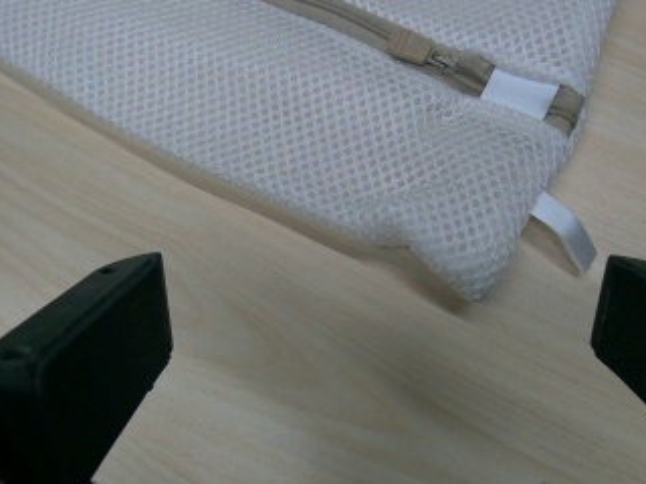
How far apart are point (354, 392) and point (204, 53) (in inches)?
5.81

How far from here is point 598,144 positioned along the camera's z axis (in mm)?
164

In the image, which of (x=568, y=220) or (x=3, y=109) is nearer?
(x=568, y=220)

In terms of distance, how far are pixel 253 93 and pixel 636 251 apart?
15.6 centimetres

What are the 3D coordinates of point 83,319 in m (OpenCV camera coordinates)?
(-0.035, 0.011, 0.066)

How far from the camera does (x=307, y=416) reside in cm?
14.7

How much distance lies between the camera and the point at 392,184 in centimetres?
16.2

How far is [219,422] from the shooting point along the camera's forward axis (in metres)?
0.149

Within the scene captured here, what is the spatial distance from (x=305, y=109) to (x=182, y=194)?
0.192 feet

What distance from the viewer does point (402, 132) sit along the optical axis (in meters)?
0.169

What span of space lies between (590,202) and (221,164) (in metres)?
0.140

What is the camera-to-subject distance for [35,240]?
0.173 metres

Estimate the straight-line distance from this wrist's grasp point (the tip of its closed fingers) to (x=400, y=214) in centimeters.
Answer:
4.4

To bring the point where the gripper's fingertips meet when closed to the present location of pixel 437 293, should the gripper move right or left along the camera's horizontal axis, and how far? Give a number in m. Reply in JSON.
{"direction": "right", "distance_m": 0.027}

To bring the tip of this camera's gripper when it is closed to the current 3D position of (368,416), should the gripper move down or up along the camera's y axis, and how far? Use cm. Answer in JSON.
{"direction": "down", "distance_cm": 5.2}

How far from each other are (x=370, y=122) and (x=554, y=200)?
74 mm

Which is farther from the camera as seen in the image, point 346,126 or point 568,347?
point 346,126

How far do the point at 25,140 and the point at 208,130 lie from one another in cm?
7.9

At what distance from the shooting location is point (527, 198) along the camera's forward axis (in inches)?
6.00

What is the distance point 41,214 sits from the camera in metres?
0.176

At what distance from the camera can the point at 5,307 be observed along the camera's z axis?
0.167 m

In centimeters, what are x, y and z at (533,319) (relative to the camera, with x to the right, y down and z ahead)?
(7.3, 2.7, 14.9)

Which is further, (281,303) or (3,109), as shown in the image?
(3,109)

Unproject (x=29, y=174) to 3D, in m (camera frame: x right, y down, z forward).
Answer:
(-0.118, -0.027, 0.181)

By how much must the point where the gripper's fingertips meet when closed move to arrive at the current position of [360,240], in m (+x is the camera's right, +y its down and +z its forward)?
(0.000, -0.007, 0.049)
